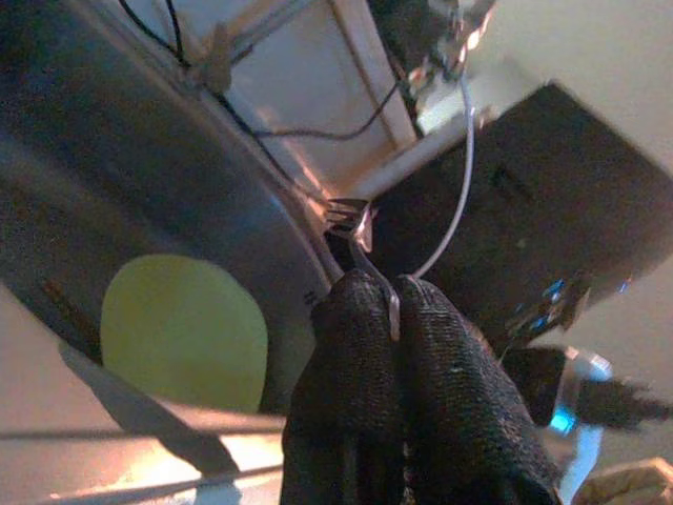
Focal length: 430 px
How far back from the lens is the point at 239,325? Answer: Approx. 515 millimetres
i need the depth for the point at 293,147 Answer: Approx. 662 millimetres
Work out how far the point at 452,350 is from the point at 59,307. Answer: Approx. 393 millimetres
